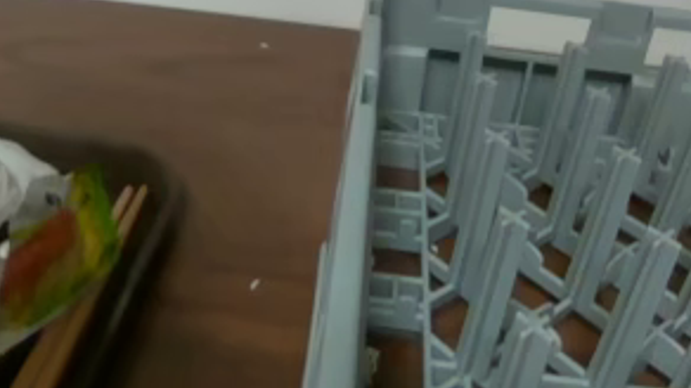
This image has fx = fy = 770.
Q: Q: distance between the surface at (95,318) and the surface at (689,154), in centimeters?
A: 28.8
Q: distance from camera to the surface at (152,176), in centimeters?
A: 40.9
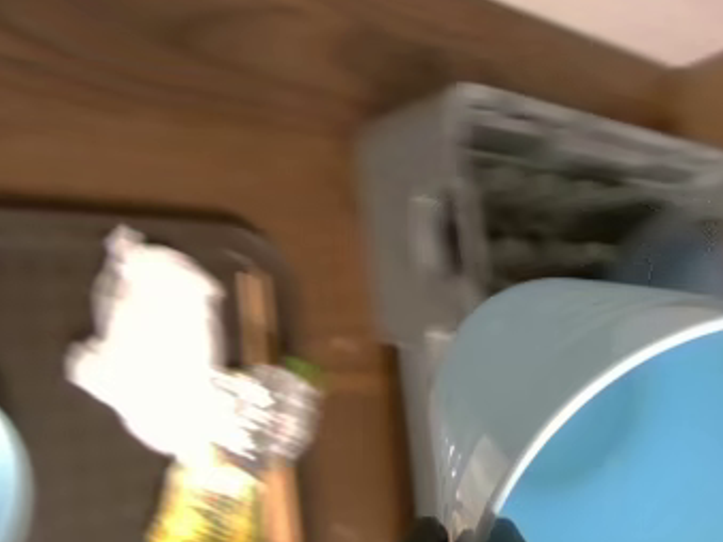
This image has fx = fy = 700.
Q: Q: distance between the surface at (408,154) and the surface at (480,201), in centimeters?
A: 11.2
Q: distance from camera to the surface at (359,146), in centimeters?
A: 53.7
